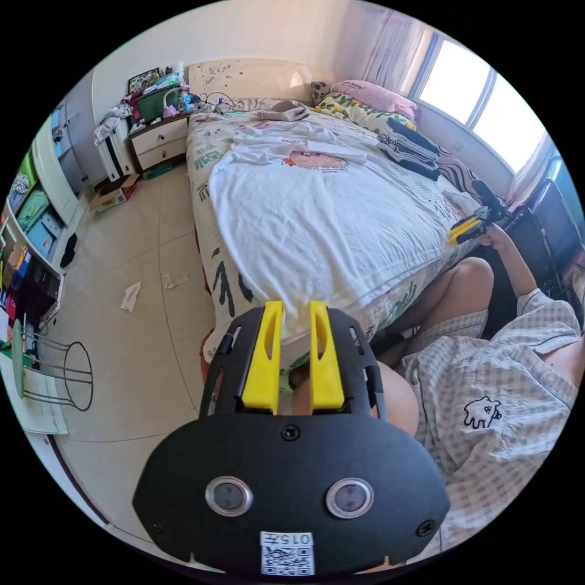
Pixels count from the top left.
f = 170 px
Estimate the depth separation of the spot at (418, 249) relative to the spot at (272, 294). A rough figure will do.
101 mm
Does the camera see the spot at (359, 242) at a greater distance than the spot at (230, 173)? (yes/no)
no
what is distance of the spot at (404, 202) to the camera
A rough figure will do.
368 mm
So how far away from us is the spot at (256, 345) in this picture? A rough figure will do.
84 mm
